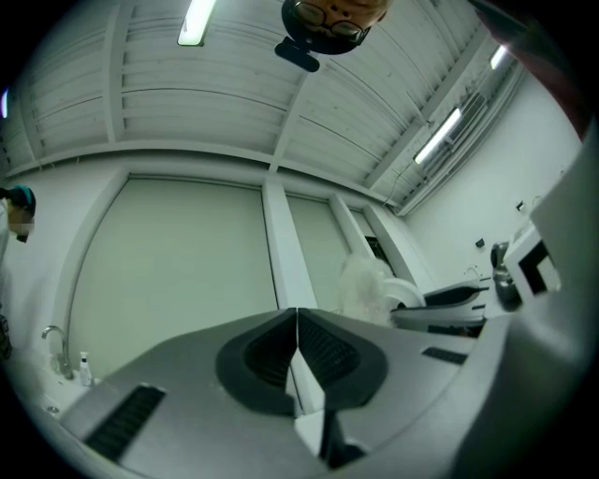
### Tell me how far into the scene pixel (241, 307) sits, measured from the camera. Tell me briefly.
82.6 centimeters.

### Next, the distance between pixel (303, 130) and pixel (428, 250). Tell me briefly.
About 317.7 centimeters.

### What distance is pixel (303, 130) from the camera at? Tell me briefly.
Looks like 141.0 centimeters.

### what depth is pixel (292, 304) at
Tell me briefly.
Roughly 86.6 centimeters from the viewpoint.

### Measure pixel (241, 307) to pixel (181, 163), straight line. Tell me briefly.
approx 144.2 centimeters

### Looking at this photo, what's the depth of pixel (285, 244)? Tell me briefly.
The camera is 111.5 centimeters from pixel (285, 244).

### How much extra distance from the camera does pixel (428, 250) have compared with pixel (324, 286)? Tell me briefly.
That's about 115.4 centimeters.

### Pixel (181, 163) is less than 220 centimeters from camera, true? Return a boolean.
true

